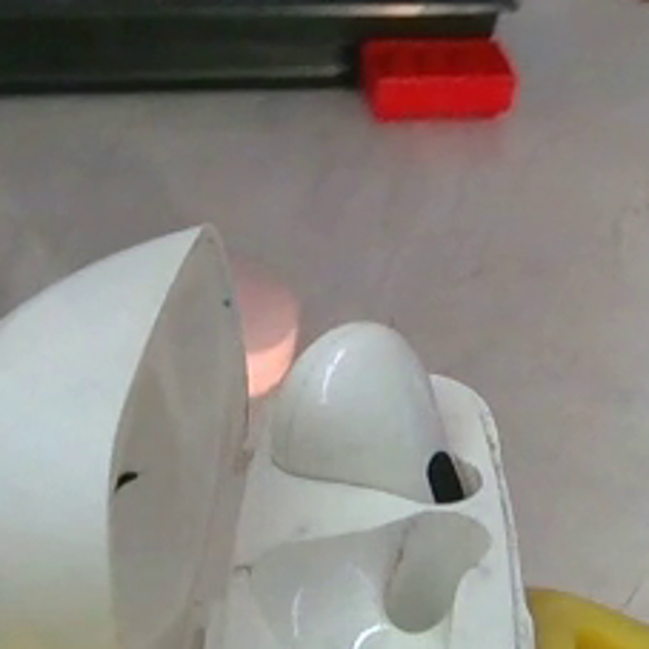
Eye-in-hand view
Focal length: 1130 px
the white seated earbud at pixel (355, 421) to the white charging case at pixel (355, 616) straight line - 0.02 metres
